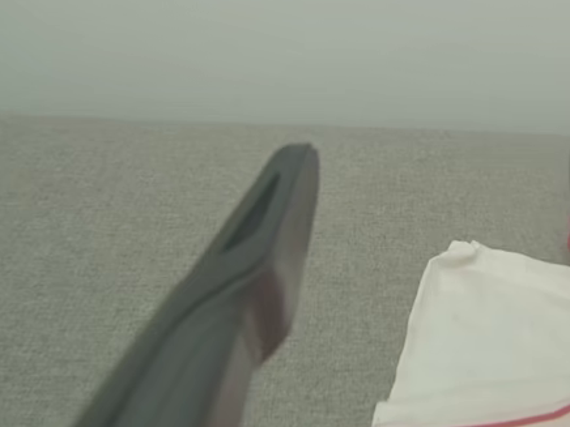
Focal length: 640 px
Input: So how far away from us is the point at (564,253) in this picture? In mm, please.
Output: Depth: 330 mm.
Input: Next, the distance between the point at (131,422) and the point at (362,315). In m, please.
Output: About 0.240 m, straight-line.
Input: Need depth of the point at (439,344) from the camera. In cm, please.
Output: Looks like 28.3 cm.
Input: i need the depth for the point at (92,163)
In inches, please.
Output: Around 17.1 in.
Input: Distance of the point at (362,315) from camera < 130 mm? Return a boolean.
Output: False
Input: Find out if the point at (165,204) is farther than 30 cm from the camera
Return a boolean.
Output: True
